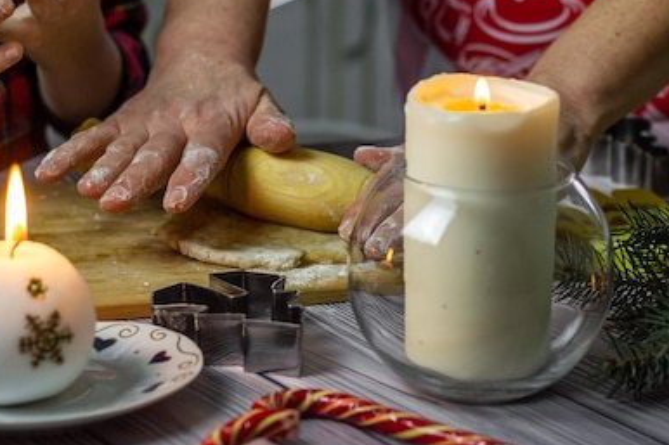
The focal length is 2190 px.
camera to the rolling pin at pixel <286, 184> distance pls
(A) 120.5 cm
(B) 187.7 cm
(A)

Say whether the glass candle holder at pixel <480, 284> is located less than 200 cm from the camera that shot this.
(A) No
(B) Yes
(B)

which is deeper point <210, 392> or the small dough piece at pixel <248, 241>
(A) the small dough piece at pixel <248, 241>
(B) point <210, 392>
(A)

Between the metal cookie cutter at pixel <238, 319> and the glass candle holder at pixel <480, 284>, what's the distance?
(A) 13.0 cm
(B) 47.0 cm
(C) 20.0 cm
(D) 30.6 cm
(A)

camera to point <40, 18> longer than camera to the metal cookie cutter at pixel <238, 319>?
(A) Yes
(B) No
(A)

